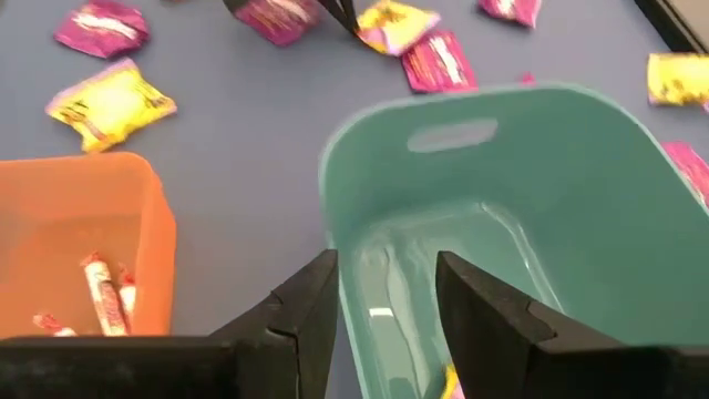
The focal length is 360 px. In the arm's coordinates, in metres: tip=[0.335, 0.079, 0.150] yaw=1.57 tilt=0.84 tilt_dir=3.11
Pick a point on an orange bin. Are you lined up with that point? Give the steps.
Orange bin: at (82, 203)
Going straight down, the gripper lands at: (365, 331)
Error right in the picture ≈ -0.198 m
Error up in the picture ≈ 0.078 m
Picture right, in the arm's axes = (cos(yaw), sin(yaw)) = (cos(1.57), sin(1.57)) = (0.001, 1.000)
Picture up, in the arm's axes = (-sin(yaw), cos(yaw)) = (-1.000, 0.001)
Move = error right × picture right + error up × picture up = -0.198 × (0.001, 1.000) + 0.078 × (-1.000, 0.001) = (-0.078, -0.198) m
New position = tip + move = (0.335, 0.079) + (-0.078, -0.198) = (0.257, -0.119) m
Length of the move = √((-0.078)² + (-0.198)²) = 0.213 m
Lined up (within 0.02 m)? 0.213 ≥ 0.02, so no
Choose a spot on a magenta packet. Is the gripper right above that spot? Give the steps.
Magenta packet: at (437, 65)
Going straight down, the gripper lands at: (365, 331)
Error right in the picture ≈ 0.075 m
Error up in the picture ≈ 0.256 m
Picture right, in the arm's axes = (cos(yaw), sin(yaw)) = (cos(1.57), sin(1.57)) = (0.001, 1.000)
Picture up, in the arm's axes = (-sin(yaw), cos(yaw)) = (-1.000, 0.001)
Move = error right × picture right + error up × picture up = 0.075 × (0.001, 1.000) + 0.256 × (-1.000, 0.001) = (-0.256, 0.075) m
New position = tip + move = (0.335, 0.079) + (-0.256, 0.075) = (0.079, 0.154) m
Length of the move = √((-0.256)² + 0.075²) = 0.267 m
Lined up (within 0.02 m)? 0.267 ≥ 0.02, so no
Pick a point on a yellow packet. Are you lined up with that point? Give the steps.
Yellow packet: at (112, 104)
Going straight down, the gripper lands at: (365, 331)
Error right in the picture ≈ -0.207 m
Error up in the picture ≈ 0.169 m
Picture right, in the arm's axes = (cos(yaw), sin(yaw)) = (cos(1.57), sin(1.57)) = (0.001, 1.000)
Picture up, in the arm's axes = (-sin(yaw), cos(yaw)) = (-1.000, 0.001)
Move = error right × picture right + error up × picture up = -0.207 × (0.001, 1.000) + 0.169 × (-1.000, 0.001) = (-0.169, -0.207) m
New position = tip + move = (0.335, 0.079) + (-0.169, -0.207) = (0.166, -0.128) m
Length of the move = √((-0.169)² + (-0.207)²) = 0.267 m
Lined up (within 0.02 m)? 0.267 ≥ 0.02, so no
